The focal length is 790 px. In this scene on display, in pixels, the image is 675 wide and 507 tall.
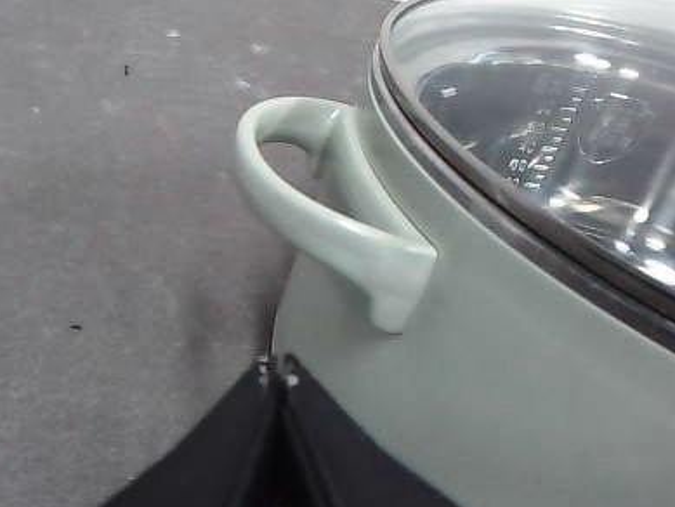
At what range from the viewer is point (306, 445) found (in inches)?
3.88

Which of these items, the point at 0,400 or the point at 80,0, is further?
the point at 80,0

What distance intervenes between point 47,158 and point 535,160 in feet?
0.768

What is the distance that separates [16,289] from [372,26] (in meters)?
0.459

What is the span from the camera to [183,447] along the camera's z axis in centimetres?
9.7

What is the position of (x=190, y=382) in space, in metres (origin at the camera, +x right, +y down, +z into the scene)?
(-0.055, 0.048, 0.291)

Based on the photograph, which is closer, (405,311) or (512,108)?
(405,311)

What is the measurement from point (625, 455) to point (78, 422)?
0.583 feet

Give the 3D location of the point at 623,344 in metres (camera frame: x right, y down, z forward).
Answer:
(0.052, 0.017, 0.150)

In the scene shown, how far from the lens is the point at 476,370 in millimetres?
170

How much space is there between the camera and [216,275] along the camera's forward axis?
347mm

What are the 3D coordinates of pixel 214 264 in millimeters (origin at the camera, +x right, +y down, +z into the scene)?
(-56, 5, 353)

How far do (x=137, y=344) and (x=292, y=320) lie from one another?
0.289 feet

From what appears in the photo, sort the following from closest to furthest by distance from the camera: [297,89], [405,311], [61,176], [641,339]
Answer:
[641,339] → [405,311] → [61,176] → [297,89]

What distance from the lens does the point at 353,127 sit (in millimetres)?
204

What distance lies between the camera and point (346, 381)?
20.5 cm

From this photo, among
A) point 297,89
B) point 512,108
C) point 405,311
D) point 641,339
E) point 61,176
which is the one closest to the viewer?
point 641,339

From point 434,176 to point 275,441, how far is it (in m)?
0.077

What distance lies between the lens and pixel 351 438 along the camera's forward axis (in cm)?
10.1

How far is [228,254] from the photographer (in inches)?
14.21

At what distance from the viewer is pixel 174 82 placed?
0.495 meters

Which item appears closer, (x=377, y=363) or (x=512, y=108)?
(x=377, y=363)
